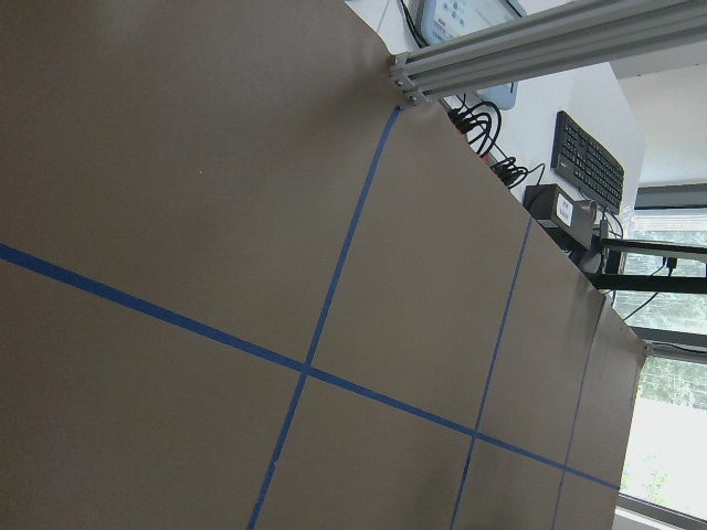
For this image, determine the depth of the spot at pixel (561, 281). Use centimetres. Answer in JSON.
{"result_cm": 102.1}
Guess how far the spot at pixel (24, 28) is from the lens. Use centimetres. Answer in JSON.
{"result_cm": 36.9}
closest to cam between the spot at pixel (397, 212) and the spot at pixel (217, 363)? Answer in JSON.
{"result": "spot at pixel (217, 363)"}
which one is more distant the spot at pixel (241, 304) or the spot at pixel (447, 197)
Answer in JSON.
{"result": "spot at pixel (447, 197)"}
Any idea how far the spot at pixel (411, 203) is from the spot at pixel (397, 212) (centimetres)? Answer in JSON.
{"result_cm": 3.1}
What distance is the spot at pixel (411, 203) from the camera at (centimetres)? Answer in JSON.
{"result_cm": 68.2}
